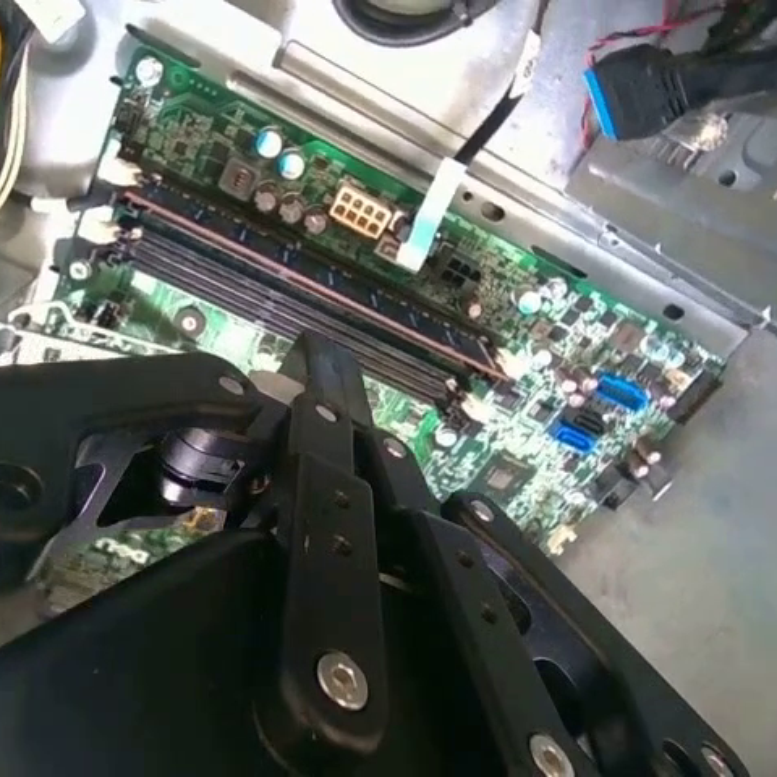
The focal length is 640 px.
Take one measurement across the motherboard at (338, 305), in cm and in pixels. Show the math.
Physical size ≈ 23.5 cm
Endpoints: (99, 207), (660, 438)
Apparent size = √((660 - 99)² + (438 - 207)²) = 607 px
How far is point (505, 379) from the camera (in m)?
0.226
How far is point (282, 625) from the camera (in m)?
0.066
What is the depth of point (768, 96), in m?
0.143
